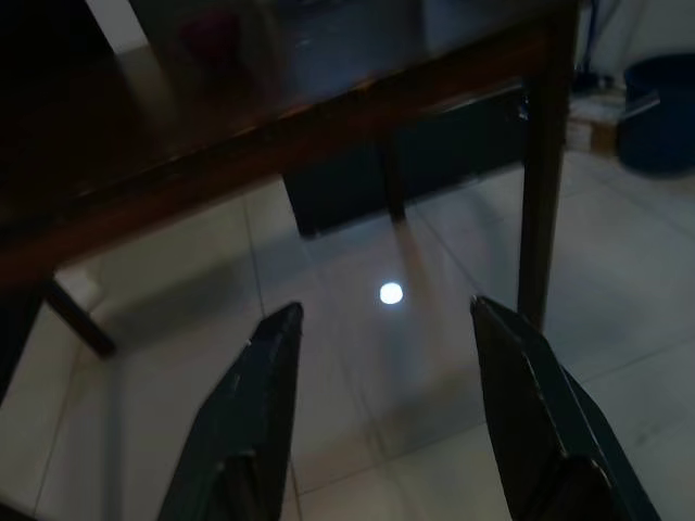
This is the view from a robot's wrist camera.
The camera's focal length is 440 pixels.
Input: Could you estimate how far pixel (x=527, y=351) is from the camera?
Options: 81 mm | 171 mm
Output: 81 mm
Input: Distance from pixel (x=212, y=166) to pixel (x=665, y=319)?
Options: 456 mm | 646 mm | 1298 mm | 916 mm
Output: 916 mm
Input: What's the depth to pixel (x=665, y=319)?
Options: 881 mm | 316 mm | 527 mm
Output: 881 mm
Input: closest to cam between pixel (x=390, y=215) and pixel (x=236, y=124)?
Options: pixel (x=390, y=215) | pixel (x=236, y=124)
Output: pixel (x=236, y=124)
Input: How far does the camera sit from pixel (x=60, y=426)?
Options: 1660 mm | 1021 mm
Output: 1021 mm
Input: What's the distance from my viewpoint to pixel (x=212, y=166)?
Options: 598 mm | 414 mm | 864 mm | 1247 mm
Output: 414 mm
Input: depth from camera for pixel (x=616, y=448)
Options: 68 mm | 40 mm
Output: 68 mm
